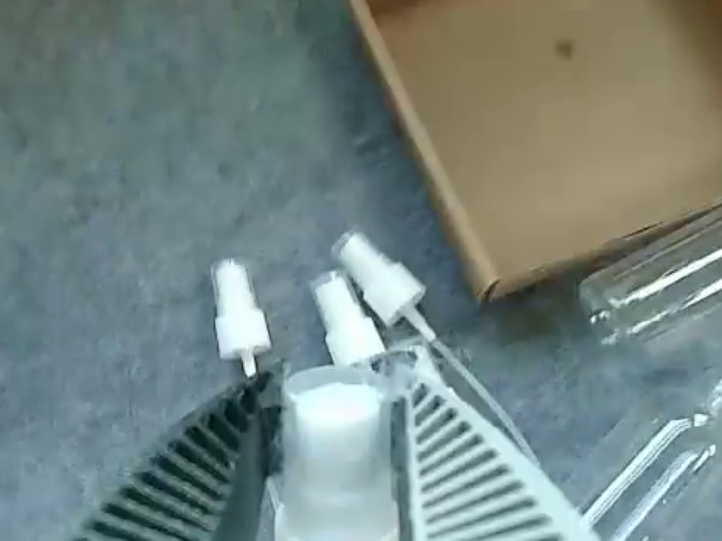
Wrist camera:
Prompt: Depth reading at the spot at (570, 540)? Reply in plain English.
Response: From the lens, the spot at (570, 540) is about 8.7 cm away.

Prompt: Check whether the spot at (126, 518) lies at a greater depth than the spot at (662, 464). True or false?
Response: False

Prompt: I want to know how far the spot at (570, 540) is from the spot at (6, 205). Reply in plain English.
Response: A string stretched from the spot at (570, 540) to the spot at (6, 205) would measure 33.0 cm.

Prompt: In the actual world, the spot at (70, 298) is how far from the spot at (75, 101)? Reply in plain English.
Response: The spot at (75, 101) lies at a distance from the spot at (70, 298) of about 10.2 cm.

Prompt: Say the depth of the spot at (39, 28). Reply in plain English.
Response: In camera coordinates, the spot at (39, 28) has a depth of 35.9 cm.

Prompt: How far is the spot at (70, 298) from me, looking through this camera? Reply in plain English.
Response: Seen from the camera, the spot at (70, 298) lies at a depth of 32.7 cm.

